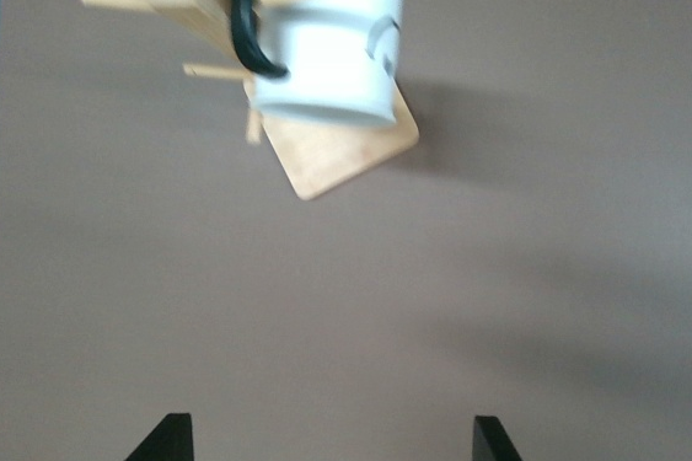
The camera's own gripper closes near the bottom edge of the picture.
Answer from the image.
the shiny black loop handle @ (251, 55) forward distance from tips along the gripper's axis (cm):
10.2
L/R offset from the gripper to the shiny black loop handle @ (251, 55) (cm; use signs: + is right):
-4.9
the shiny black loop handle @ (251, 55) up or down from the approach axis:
up
